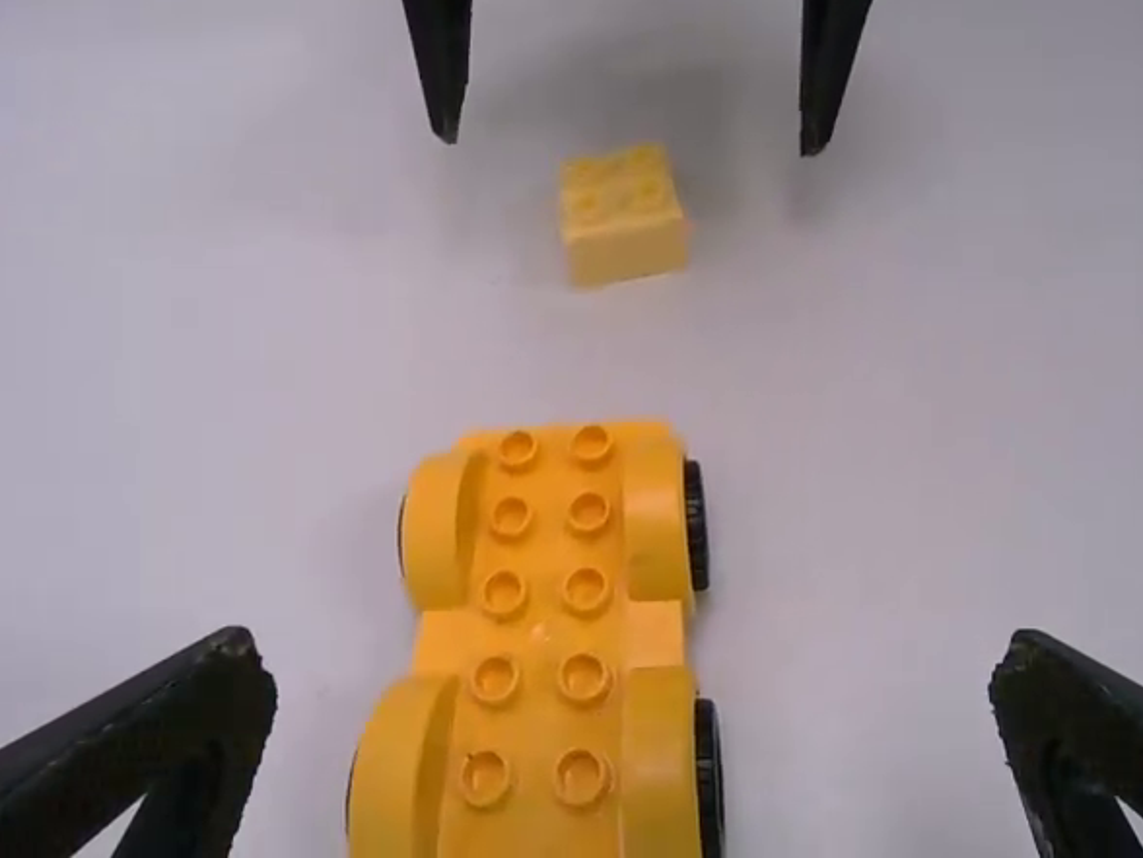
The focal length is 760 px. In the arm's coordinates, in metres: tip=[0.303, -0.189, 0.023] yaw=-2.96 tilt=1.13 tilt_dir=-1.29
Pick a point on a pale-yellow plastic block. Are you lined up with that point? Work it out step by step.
Pale-yellow plastic block: pixel (621, 216)
Where the gripper would land, going straight down: (664, 733)
Error right in the image ≈ -0.007 m
Error up in the image ≈ 0.133 m
Image right, in the arm's axes = (cos(yaw), sin(yaw)) = (cos(-2.96), sin(-2.96)) = (-0.984, -0.181)
Image up, in the arm's axes = (-sin(yaw), cos(yaw)) = (0.181, -0.984)
Move = error right · image right + error up · image up = -0.007 · (-0.984, -0.181) + 0.133 · (0.181, -0.984) = (0.031, -0.130) m
Goal = tip + move = (0.303, -0.189) + (0.031, -0.130) = (0.334, -0.319) m
Distance to move = √(0.031² + (-0.130)²) = 0.134 m
Lined up (within 0.02 m)? 0.134 ≥ 0.02, so no
